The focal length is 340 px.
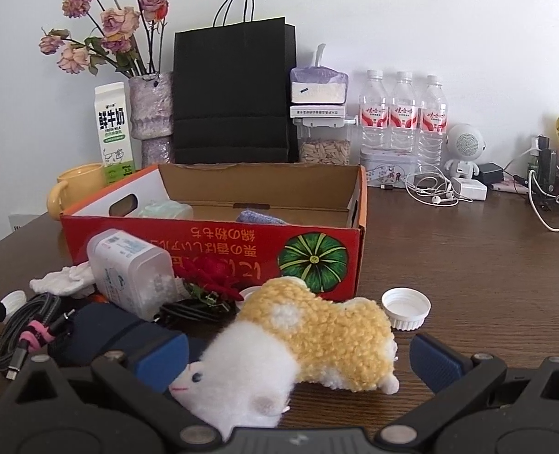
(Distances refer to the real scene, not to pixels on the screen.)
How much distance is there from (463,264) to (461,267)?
0.036 feet

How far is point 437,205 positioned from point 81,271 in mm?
514

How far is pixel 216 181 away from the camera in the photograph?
1.698 ft

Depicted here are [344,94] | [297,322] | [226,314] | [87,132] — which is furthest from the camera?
[87,132]

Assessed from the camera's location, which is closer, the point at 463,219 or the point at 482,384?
the point at 482,384

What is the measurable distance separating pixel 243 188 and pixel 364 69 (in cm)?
39.2

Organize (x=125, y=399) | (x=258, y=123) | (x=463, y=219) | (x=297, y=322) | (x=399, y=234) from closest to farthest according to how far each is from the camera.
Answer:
(x=125, y=399)
(x=297, y=322)
(x=399, y=234)
(x=463, y=219)
(x=258, y=123)

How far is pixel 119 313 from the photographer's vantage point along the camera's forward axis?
0.24 m

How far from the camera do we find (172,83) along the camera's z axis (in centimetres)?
66.5

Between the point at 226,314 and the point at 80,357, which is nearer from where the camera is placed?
the point at 80,357

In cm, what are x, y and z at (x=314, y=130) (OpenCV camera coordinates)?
(6.3, -18.1, 61.8)

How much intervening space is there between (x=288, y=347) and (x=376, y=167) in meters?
0.49

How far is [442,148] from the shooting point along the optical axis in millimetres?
650

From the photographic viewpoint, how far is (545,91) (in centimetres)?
55.7

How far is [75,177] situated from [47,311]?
0.36m

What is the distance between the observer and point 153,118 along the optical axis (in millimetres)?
690

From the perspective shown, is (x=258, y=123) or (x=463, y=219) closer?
(x=463, y=219)

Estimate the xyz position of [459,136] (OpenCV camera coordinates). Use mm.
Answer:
(360, -192, 610)

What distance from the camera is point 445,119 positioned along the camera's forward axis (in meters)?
0.61

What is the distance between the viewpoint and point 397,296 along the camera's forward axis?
276 millimetres

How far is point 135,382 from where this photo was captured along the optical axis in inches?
2.80

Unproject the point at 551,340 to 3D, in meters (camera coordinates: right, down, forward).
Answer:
(0.235, 0.094, 0.214)

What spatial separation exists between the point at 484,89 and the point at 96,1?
1.02 metres
